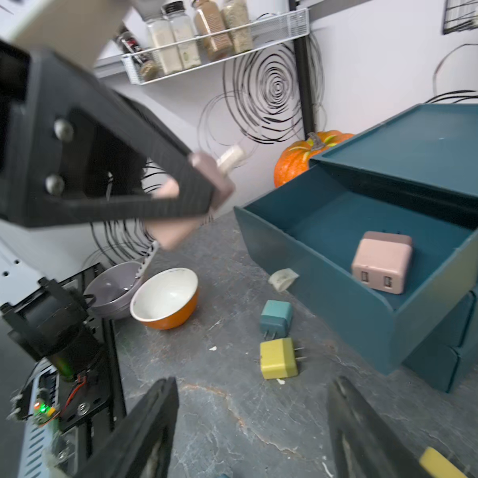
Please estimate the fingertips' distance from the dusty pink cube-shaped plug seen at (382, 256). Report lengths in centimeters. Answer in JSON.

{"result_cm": 17.3}

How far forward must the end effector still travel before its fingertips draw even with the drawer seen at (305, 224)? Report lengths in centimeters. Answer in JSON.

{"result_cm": 24.3}

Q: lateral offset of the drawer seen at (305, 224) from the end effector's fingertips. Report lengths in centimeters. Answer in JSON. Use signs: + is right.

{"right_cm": 6.5}

